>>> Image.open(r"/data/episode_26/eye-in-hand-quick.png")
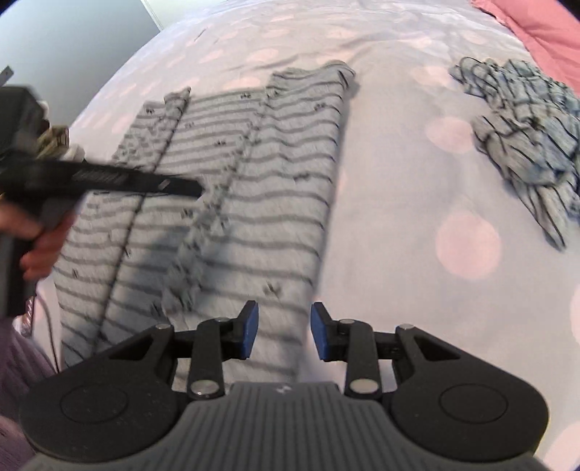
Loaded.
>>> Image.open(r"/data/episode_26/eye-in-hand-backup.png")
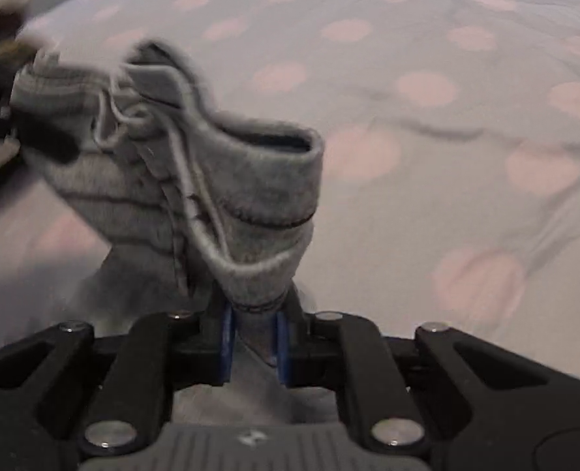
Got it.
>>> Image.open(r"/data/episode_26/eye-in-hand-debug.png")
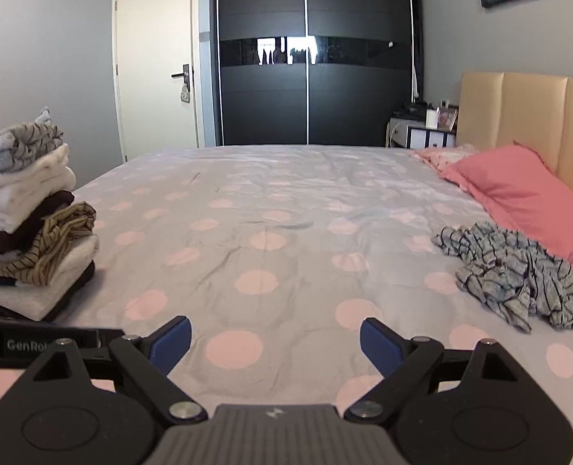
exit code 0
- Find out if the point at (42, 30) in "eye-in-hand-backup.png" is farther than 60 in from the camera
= No
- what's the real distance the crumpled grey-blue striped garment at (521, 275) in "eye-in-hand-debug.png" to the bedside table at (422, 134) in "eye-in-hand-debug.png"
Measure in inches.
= 62.2
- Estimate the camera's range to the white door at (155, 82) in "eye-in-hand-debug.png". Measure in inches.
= 91.5
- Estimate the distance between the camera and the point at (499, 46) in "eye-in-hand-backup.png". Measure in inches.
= 23.0
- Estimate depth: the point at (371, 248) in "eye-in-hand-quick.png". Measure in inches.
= 10.2
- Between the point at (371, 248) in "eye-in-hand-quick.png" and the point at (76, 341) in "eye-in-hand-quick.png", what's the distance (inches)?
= 16.7
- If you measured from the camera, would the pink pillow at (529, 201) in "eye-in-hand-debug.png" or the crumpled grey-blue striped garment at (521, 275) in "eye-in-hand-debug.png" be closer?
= crumpled grey-blue striped garment
